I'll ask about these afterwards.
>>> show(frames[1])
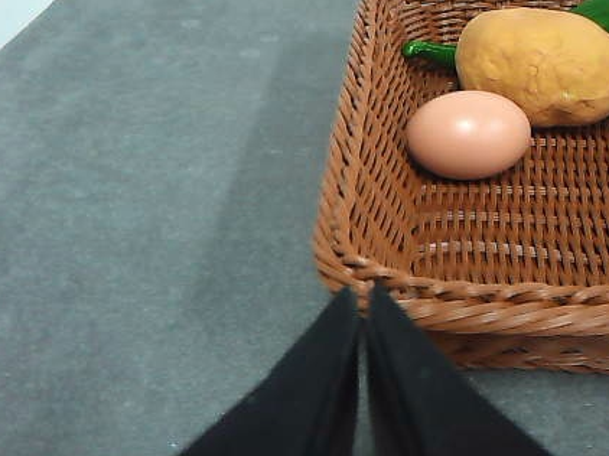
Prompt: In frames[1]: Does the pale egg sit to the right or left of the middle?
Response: Right

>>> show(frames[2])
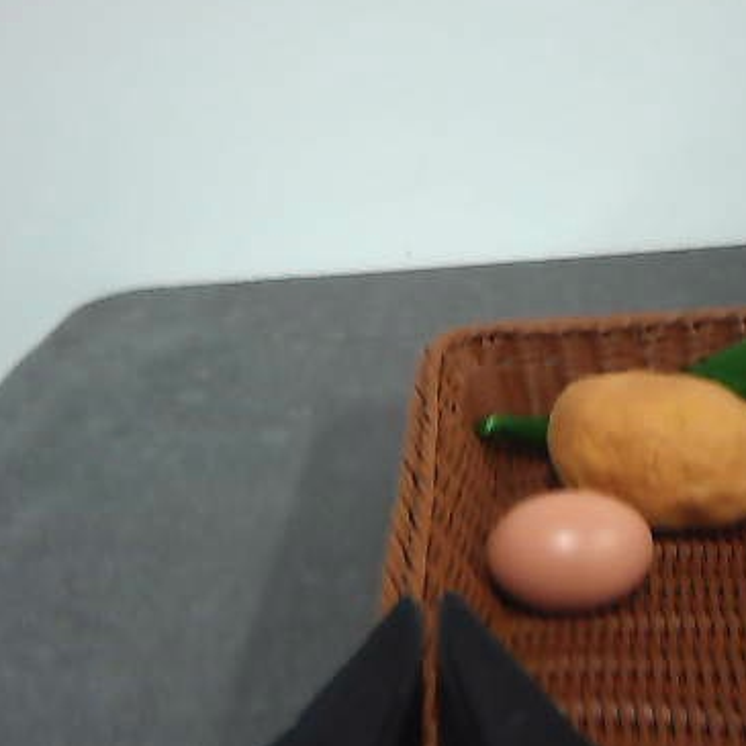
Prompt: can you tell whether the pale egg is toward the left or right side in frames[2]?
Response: Right

